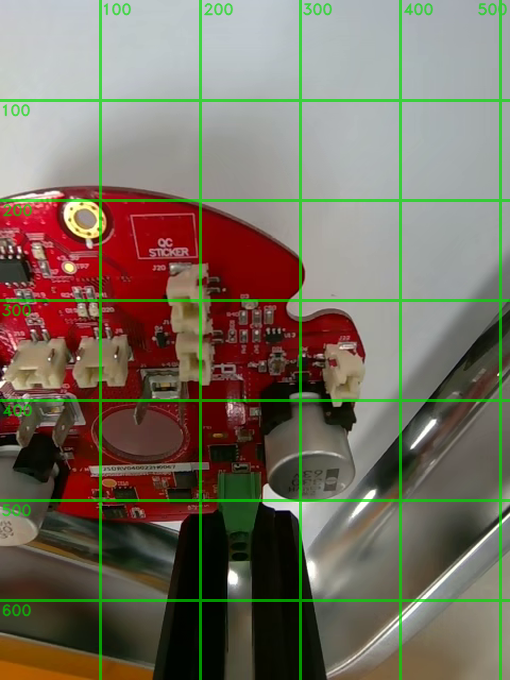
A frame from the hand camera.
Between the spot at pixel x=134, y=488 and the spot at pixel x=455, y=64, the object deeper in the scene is the spot at pixel x=134, y=488.
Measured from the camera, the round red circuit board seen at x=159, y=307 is 3 in away.
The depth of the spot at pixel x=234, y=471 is 4 in.
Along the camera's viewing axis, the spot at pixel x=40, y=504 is 4 in out.
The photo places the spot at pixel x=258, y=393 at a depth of 4 in.
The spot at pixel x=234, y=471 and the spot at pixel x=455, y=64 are 4 in apart.
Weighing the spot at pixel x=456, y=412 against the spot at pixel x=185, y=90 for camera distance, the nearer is the spot at pixel x=185, y=90.
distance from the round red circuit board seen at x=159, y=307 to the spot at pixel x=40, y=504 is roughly 2 in
